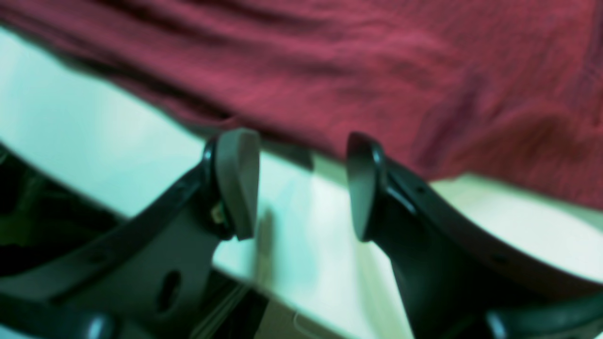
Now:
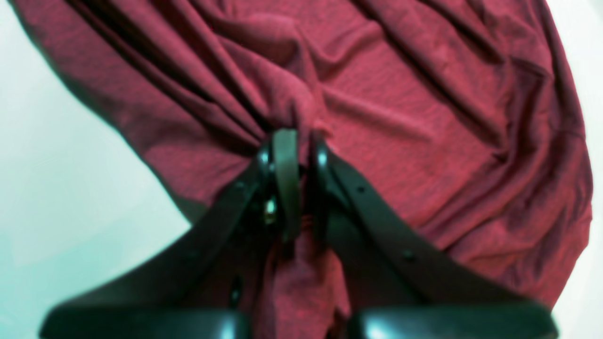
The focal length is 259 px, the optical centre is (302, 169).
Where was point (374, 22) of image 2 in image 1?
out of view
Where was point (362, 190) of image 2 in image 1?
on the gripper
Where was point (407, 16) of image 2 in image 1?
out of view
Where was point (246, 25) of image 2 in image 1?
out of view
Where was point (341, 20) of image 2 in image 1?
out of view
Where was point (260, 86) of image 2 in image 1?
out of view
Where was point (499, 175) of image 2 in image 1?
out of view
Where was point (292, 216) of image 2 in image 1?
moved
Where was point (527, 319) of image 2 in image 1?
on the gripper
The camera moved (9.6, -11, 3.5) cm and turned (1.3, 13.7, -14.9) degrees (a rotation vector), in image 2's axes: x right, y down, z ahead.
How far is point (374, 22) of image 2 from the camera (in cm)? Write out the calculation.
Same point in image 1: out of view, so can't triangulate
Depth by eye ≈ 15.7 cm
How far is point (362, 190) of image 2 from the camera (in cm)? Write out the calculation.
Same point in image 1: it moves with the camera, so can't triangulate
Depth by eye ≈ 8.3 cm
